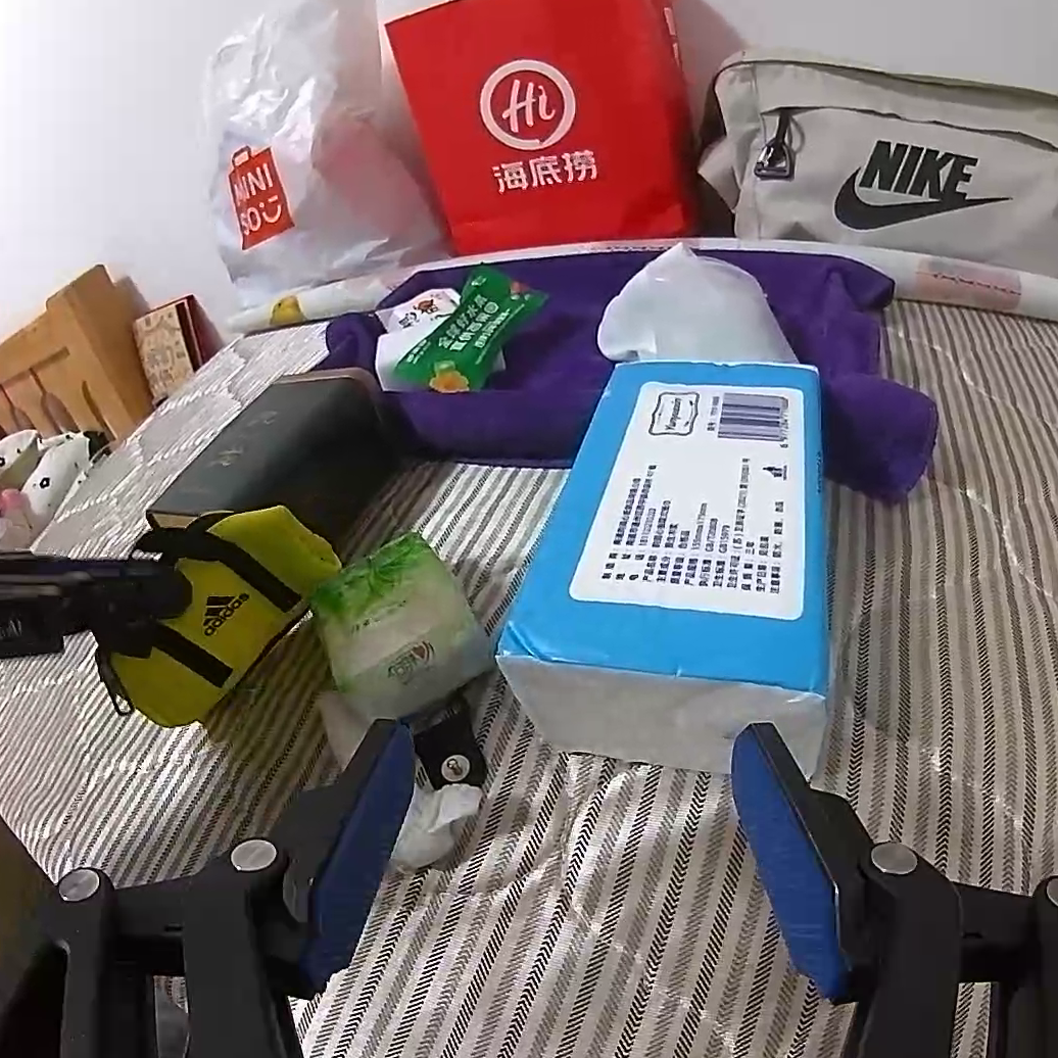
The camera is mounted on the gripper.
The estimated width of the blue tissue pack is 3.4 in.
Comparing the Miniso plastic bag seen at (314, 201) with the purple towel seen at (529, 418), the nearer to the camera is the purple towel.
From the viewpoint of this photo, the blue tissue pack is 6.5 in away.
